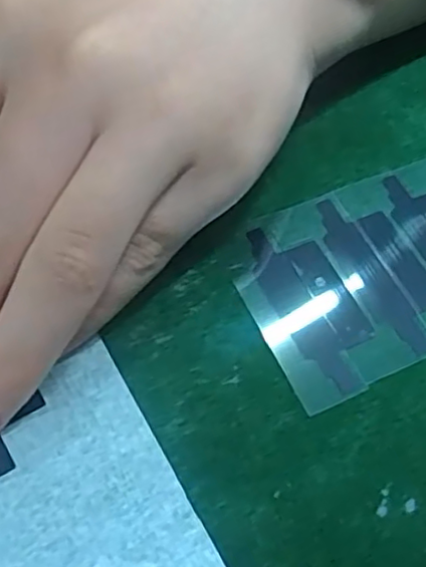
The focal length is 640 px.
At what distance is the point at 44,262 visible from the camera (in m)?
0.132

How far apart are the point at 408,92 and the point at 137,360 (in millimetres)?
121

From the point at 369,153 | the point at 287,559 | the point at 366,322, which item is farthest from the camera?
the point at 369,153

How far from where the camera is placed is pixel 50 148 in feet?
0.441

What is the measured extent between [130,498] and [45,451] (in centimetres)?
2.2

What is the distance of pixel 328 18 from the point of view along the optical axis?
0.171m

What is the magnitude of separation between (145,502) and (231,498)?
0.70 inches

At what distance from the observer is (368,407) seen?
14.1cm

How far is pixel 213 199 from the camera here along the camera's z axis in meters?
0.151

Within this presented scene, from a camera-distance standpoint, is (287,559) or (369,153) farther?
(369,153)

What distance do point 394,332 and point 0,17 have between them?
11.1 centimetres

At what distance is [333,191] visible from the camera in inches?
6.96

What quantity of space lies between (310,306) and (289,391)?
0.024 m

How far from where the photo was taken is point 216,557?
12.5cm

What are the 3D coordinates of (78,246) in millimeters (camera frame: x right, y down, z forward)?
(-26, -7, 132)

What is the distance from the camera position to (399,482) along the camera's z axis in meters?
0.130

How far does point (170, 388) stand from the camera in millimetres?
148

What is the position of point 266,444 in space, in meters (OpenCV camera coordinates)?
(0.012, 0.035, 0.138)

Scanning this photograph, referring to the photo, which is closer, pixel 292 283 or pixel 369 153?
pixel 292 283

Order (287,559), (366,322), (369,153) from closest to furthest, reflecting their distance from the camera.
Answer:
(287,559), (366,322), (369,153)

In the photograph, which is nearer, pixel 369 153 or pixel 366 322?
pixel 366 322

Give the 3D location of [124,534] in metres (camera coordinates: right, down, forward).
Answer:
(-0.017, 0.050, 0.130)
